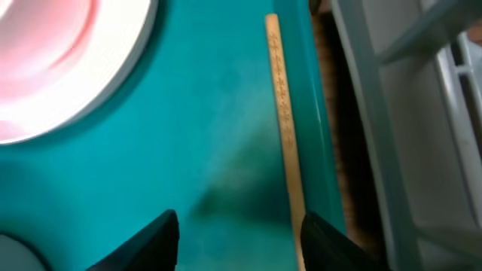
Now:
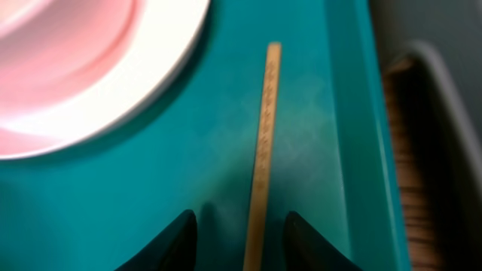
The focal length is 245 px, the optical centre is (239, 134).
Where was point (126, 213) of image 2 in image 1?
[117, 176]
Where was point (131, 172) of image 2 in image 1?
[116, 142]
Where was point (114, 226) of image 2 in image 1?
[109, 187]
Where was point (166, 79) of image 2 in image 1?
[130, 59]
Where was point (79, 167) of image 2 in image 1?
[73, 144]
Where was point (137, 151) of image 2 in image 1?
[118, 125]
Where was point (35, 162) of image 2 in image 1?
[37, 144]
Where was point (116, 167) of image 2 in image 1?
[103, 140]
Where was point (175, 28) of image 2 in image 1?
[130, 11]
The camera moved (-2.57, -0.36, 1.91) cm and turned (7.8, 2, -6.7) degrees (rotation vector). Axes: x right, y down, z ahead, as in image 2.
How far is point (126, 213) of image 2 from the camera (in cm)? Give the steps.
Same point in image 1: (117, 176)
Lens distortion: small
Without the rotation = (117, 176) rotated by (-7.8, -2, 6.7) degrees = (96, 196)
Shift in x = 96 - 126 = -30 px
Pixels from centre = 96 - 239 = -143 px
Depth = (focal length * move right - pixels from centre * move ahead) / shift = (245 * (-2.57) - (-143) * 1.91) / (-30) = (-629.65 - (-273.13)) / (-30) = -356.52 / (-30) = 11.9 cm
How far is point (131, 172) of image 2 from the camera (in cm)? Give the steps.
Same point in image 1: (116, 142)
Lens distortion: small
Without the rotation = (116, 142) rotated by (-7.8, -2, 6.7) degrees = (102, 161)
Shift in x = 102 - 131 = -29 px
Pixels from centre = 102 - 239 = -137 px
Depth = (focal length * move right - pixels from centre * move ahead) / shift = (245 * (-2.57) - (-137) * 1.91) / (-29) = (-629.65 - (-261.67)) / (-29) = -367.98 / (-29) = 12.7 cm
